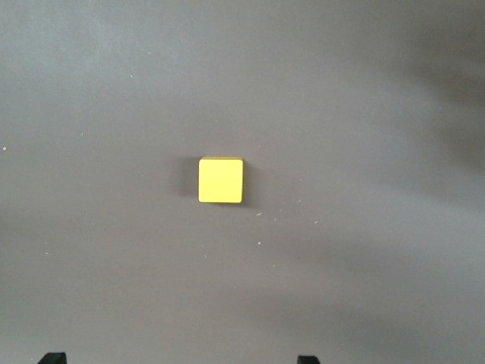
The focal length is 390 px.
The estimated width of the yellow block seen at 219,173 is 1.9 in.
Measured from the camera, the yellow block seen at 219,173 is 17.8 in away.
